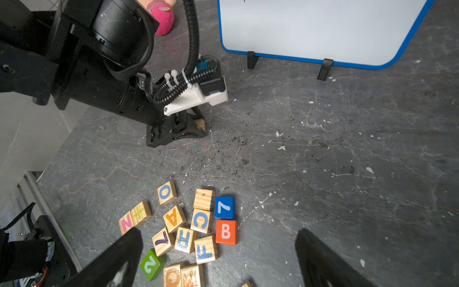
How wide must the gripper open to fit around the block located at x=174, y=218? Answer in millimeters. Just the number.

34

